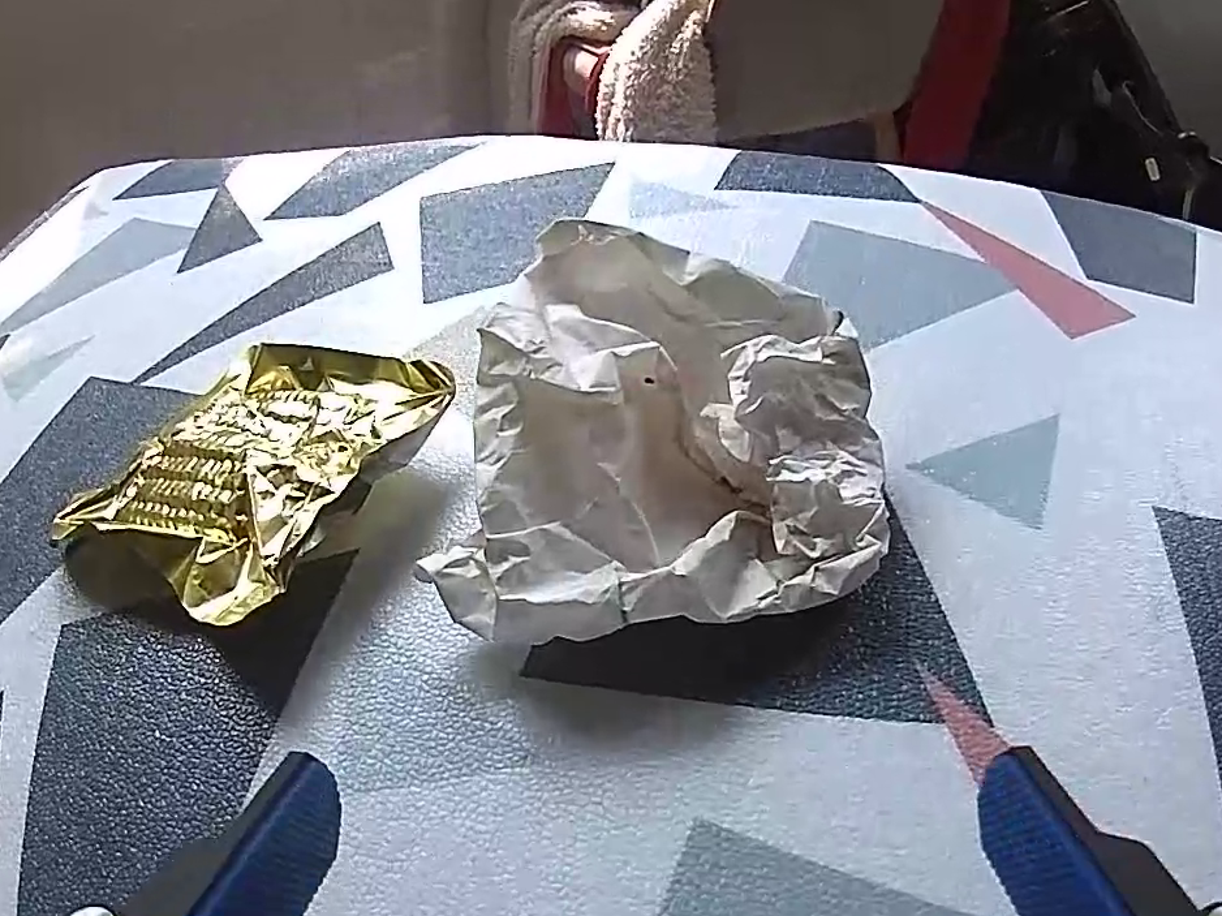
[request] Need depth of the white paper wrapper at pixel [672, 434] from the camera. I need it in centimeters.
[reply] Roughly 21 centimeters.
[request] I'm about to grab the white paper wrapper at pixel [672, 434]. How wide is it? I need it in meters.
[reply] Roughly 0.11 meters.
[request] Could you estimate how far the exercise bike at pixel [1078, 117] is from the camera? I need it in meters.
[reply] Roughly 0.88 meters.
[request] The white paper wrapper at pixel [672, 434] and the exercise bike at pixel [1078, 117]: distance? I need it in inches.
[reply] Roughly 41 inches.
